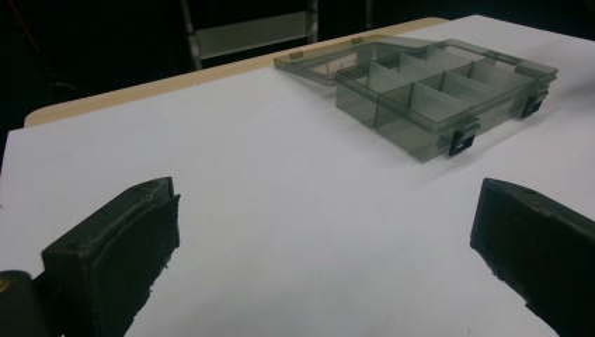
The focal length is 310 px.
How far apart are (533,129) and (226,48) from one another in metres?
1.20

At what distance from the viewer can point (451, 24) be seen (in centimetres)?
57.4

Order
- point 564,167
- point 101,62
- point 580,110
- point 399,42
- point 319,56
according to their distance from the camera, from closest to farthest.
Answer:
1. point 564,167
2. point 580,110
3. point 319,56
4. point 399,42
5. point 101,62

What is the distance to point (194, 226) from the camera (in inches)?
8.74

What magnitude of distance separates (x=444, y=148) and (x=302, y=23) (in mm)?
1180

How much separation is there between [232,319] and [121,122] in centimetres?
26.5

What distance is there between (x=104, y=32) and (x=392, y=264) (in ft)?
4.50

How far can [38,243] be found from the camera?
21.4 cm

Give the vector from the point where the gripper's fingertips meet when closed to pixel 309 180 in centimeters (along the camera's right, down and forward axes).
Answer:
(0.0, 0.2, 14.3)

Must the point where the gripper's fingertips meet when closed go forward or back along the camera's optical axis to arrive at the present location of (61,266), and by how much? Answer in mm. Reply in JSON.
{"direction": "back", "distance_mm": 61}

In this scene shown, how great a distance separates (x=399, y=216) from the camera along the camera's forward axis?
0.734ft

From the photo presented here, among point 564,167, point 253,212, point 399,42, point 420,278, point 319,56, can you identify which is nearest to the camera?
point 420,278

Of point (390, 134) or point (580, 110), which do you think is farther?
point (580, 110)

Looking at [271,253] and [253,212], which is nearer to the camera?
[271,253]

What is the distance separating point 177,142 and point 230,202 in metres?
0.11

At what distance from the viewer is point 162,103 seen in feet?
1.20

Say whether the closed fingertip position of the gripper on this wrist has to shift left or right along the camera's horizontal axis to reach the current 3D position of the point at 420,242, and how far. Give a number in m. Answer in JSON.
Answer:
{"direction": "right", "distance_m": 0.074}

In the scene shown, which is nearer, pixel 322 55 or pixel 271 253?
pixel 271 253

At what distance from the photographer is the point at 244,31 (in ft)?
4.10

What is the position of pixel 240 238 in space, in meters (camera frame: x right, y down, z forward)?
(-0.040, 0.049, 0.214)

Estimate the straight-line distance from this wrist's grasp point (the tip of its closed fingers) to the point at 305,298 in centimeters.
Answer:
9.5

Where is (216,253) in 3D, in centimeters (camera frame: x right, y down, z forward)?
(-5.4, 5.7, 20.4)

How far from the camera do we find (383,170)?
26.4cm

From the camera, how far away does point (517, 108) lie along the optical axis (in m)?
0.31

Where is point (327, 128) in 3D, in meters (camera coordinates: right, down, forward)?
(0.031, -0.042, 0.315)

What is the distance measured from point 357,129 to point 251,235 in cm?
16.0

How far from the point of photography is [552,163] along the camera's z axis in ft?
0.87
